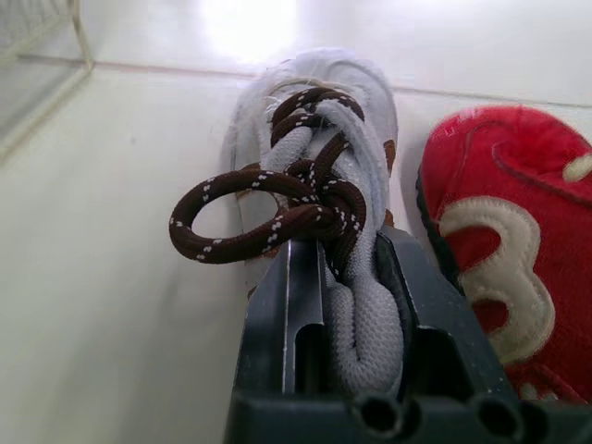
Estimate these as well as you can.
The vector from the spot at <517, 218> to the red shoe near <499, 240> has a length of 1.0 cm.
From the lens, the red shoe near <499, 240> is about 11.7 cm away.
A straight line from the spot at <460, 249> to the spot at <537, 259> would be 2.3 cm long.
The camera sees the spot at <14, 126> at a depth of 16.8 cm.
